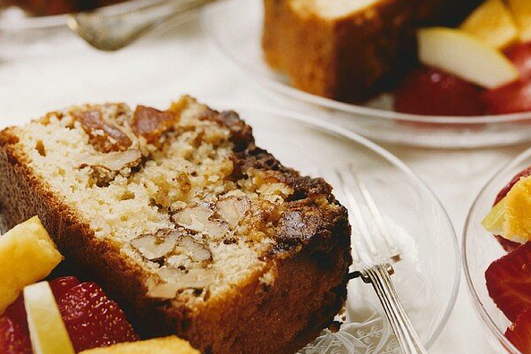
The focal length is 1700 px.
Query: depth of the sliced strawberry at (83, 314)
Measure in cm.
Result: ~45.3 centimeters
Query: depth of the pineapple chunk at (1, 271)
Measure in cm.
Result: ~46.6 centimeters
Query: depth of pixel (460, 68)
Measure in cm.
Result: ~59.7 centimeters
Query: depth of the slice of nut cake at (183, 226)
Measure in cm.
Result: ~48.4 centimeters
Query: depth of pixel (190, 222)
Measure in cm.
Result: ~48.6 centimeters
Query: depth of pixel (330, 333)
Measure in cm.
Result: ~48.6 centimeters
